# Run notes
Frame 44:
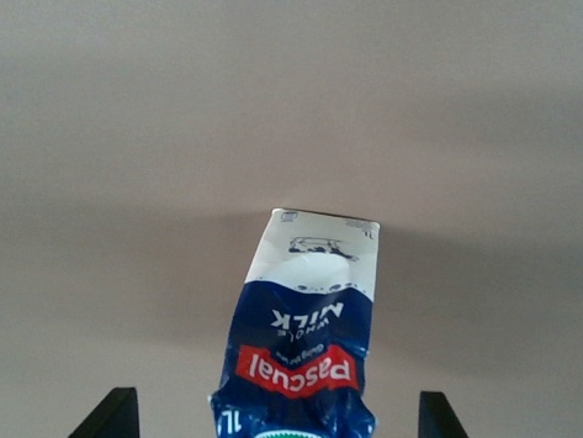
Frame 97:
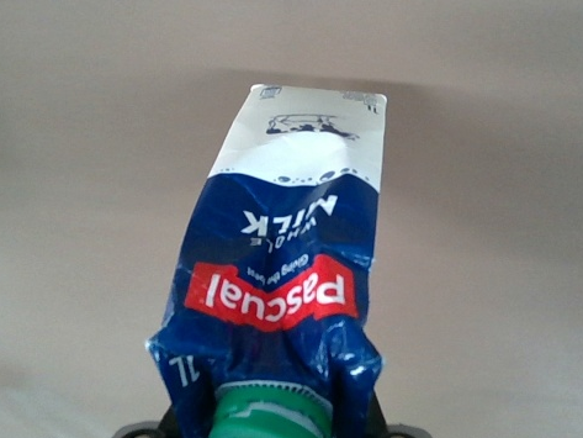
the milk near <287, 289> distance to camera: 13.2 centimetres
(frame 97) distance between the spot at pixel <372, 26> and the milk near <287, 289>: 23.7 centimetres
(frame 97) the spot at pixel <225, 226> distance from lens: 15.2 centimetres
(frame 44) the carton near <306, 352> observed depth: 19.2 centimetres
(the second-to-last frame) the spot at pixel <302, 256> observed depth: 25.4 centimetres
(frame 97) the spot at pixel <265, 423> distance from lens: 10.8 centimetres
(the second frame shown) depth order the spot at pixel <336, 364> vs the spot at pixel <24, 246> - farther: The spot at pixel <24, 246>
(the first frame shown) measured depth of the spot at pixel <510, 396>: 36.3 centimetres
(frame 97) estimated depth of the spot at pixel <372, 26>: 31.2 centimetres
